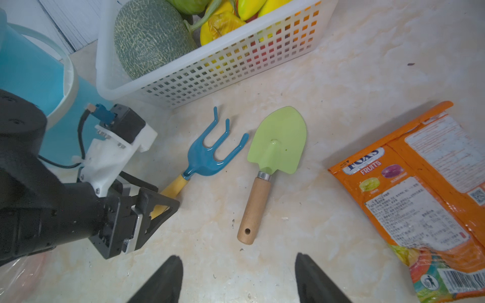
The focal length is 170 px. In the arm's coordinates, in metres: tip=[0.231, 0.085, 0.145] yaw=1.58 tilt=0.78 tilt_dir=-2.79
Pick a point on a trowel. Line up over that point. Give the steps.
Trowel: pixel (278, 142)
Spot straight below the gripper: (273, 230)
Gap right in the picture ≈ 0.013 m
Gap up in the picture ≈ 0.107 m
Picture right, in the arm's axes = (cos(yaw), sin(yaw)) = (cos(1.58), sin(1.58)) = (-0.009, 1.000)
Picture up, in the arm's axes = (-sin(yaw), cos(yaw)) = (-1.000, -0.009)
Move = gap right * picture right + gap up * picture up = 0.013 * (-0.009, 1.000) + 0.107 * (-1.000, -0.009) = (-0.107, 0.012) m
New position = tip + move = (0.231, 0.085) + (-0.107, 0.012) = (0.124, 0.097) m
Distance to move = sqrt((-0.107)^2 + 0.012^2) = 0.108 m
Lined up before moving (within 0.02 m)? 0.108 >= 0.02, so no
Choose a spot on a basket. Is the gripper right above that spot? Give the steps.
Basket: pixel (222, 68)
Spot straight below the gripper: (273, 230)
Gap right in the picture ≈ -0.052 m
Gap up in the picture ≈ 0.199 m
Picture right, in the arm's axes = (cos(yaw), sin(yaw)) = (cos(1.58), sin(1.58)) = (-0.009, 1.000)
Picture up, in the arm's axes = (-sin(yaw), cos(yaw)) = (-1.000, -0.009)
Move = gap right * picture right + gap up * picture up = -0.052 * (-0.009, 1.000) + 0.199 * (-1.000, -0.009) = (-0.199, -0.054) m
New position = tip + move = (0.231, 0.085) + (-0.199, -0.054) = (0.032, 0.031) m
Distance to move = sqrt((-0.199)^2 + (-0.054)^2) = 0.206 m
Lined up (within 0.02 m)? 0.206 >= 0.02, so no
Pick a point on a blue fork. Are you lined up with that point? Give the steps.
Blue fork: pixel (209, 157)
Spot straight below the gripper: (273, 230)
Gap right in the picture ≈ -0.093 m
Gap up in the picture ≈ 0.097 m
Picture right, in the arm's axes = (cos(yaw), sin(yaw)) = (cos(1.58), sin(1.58)) = (-0.009, 1.000)
Picture up, in the arm's axes = (-sin(yaw), cos(yaw)) = (-1.000, -0.009)
Move = gap right * picture right + gap up * picture up = -0.093 * (-0.009, 1.000) + 0.097 * (-1.000, -0.009) = (-0.096, -0.094) m
New position = tip + move = (0.231, 0.085) + (-0.096, -0.094) = (0.135, -0.009) m
Distance to move = sqrt((-0.096)^2 + (-0.094)^2) = 0.134 m
Lined up (within 0.02 m)? 0.134 >= 0.02, so no
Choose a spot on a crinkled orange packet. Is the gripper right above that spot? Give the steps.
Crinkled orange packet: pixel (420, 170)
Spot straight below the gripper: (273, 230)
Gap right in the picture ≈ 0.148 m
Gap up in the picture ≈ 0.059 m
Picture right, in the arm's axes = (cos(yaw), sin(yaw)) = (cos(1.58), sin(1.58)) = (-0.009, 1.000)
Picture up, in the arm's axes = (-sin(yaw), cos(yaw)) = (-1.000, -0.009)
Move = gap right * picture right + gap up * picture up = 0.148 * (-0.009, 1.000) + 0.059 * (-1.000, -0.009) = (-0.060, 0.147) m
New position = tip + move = (0.231, 0.085) + (-0.060, 0.147) = (0.171, 0.232) m
Distance to move = sqrt((-0.060)^2 + 0.147^2) = 0.159 m
Lined up (within 0.02 m)? 0.159 >= 0.02, so no
